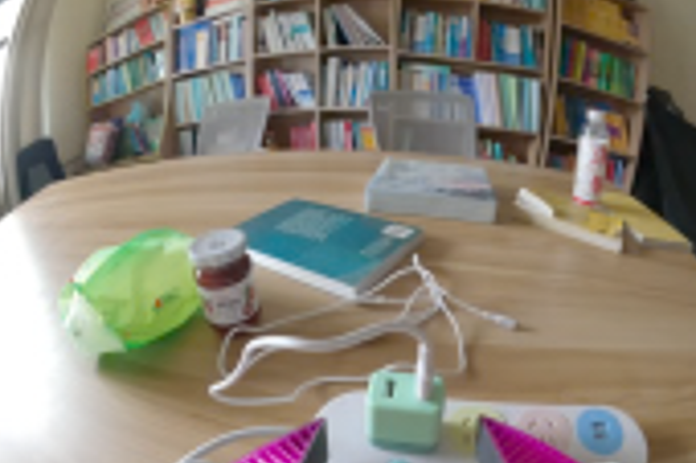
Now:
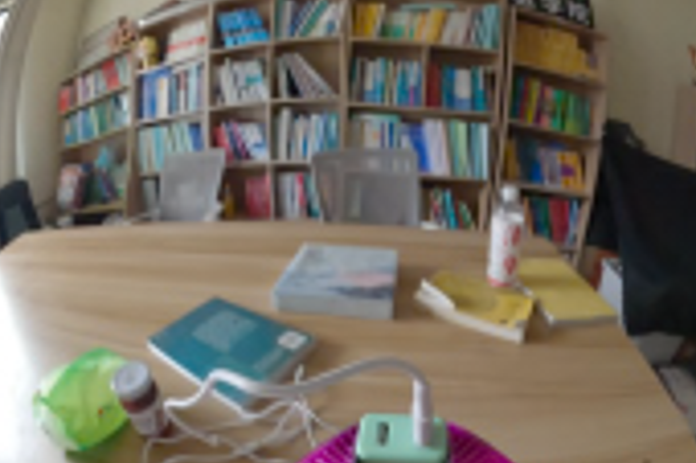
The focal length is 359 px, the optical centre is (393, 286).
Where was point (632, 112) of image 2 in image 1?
[671, 83]
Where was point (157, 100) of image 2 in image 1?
[196, 52]
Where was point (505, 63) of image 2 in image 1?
[554, 23]
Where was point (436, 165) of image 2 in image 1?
[486, 116]
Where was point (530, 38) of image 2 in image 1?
[575, 4]
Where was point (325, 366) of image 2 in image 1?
[439, 257]
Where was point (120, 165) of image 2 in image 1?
[154, 119]
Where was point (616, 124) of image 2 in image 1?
[657, 92]
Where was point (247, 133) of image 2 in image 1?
[292, 81]
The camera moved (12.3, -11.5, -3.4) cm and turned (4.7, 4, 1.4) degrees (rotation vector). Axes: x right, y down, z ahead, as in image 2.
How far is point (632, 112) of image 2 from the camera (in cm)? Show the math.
Same point in image 1: (671, 83)
Lens distortion: too large to triangulate
Depth: about 174.5 cm
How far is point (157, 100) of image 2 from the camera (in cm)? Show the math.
Same point in image 1: (196, 52)
Lens distortion: too large to triangulate
Depth: about 162.6 cm
